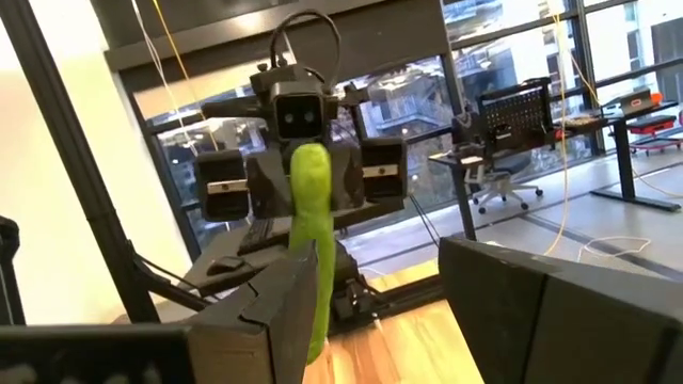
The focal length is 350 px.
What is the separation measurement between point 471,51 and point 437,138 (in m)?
1.02

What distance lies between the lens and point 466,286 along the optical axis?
0.08 metres

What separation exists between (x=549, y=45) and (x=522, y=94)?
2170 mm

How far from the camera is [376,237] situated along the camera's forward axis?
3548 mm

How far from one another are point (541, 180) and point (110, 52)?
447.8cm

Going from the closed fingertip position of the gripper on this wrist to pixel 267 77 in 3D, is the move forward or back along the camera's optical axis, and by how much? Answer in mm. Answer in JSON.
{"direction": "forward", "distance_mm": 255}

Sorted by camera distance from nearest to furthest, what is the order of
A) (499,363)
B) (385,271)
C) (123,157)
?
(499,363), (385,271), (123,157)

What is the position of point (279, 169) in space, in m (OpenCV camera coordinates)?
(-0.060, -0.019, 0.300)

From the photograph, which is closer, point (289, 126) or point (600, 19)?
point (289, 126)

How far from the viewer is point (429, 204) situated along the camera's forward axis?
3.71 meters

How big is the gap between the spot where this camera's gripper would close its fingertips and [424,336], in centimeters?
54.2

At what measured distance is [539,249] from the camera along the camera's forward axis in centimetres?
248.0

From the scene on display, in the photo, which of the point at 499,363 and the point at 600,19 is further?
the point at 600,19

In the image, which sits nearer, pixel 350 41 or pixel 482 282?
pixel 482 282

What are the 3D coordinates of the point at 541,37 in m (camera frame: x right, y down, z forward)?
(2.132, -1.694, 3.760)

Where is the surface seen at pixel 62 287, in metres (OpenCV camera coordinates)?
(-2.147, 0.723, 2.550)

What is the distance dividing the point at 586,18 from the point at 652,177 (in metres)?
1.94

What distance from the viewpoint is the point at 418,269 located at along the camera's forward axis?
2.698ft

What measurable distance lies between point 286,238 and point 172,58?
9.893 feet

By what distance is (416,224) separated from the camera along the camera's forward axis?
11.732 feet

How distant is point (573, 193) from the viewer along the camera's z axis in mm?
3295

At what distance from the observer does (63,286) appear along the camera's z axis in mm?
2561

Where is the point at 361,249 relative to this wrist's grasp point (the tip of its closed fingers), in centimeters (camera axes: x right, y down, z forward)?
(11.5, 54.0, 322.7)

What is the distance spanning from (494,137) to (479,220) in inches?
50.68

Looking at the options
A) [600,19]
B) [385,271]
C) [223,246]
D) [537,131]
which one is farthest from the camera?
[600,19]

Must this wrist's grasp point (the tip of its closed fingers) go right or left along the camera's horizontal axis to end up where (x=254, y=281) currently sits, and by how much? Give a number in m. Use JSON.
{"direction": "left", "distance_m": 0.031}

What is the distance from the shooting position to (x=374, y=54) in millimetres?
3498
